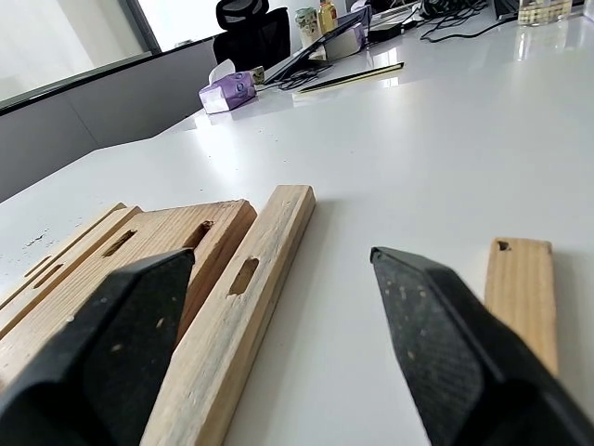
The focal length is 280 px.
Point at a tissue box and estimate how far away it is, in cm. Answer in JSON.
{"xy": [229, 92], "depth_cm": 70.5}
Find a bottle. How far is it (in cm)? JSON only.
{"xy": [329, 18], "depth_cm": 101.9}
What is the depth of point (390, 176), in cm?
24.9
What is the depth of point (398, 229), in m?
0.193
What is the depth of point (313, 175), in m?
0.296
